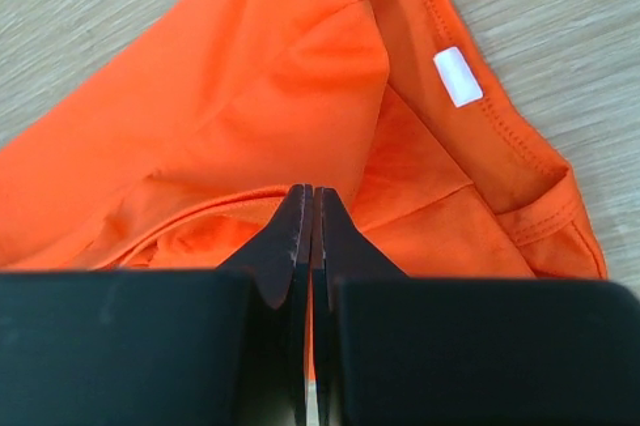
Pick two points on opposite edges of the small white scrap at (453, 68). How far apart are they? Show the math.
True size ≈ 2.7 cm
Endpoints: (444, 50), (470, 102)
Apparent size = √((470 - 444)² + (102 - 50)²) = 58 px
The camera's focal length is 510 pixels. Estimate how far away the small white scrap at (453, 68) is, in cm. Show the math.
Distance = focal length · true size / apparent size = 510 · 2.7 / 58 = 23.7 cm
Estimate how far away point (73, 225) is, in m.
0.353
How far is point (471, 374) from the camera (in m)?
0.031
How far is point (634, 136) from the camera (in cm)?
20.8
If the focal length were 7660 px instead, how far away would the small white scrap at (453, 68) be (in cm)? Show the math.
Distance = focal length · true size / apparent size = 7660 · 2.7 / 58 = 356.6 cm
